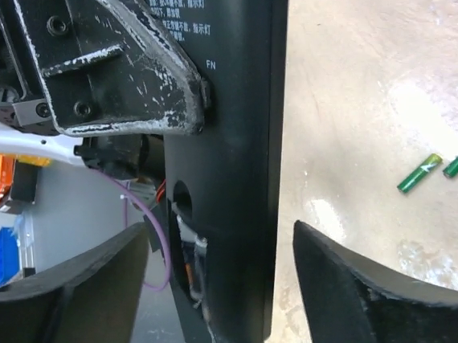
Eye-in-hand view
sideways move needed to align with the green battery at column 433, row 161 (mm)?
right: 191 millimetres
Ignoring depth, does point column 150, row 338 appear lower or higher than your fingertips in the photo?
lower
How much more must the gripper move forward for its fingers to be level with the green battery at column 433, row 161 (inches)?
about 4.7 inches
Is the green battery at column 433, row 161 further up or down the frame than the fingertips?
up
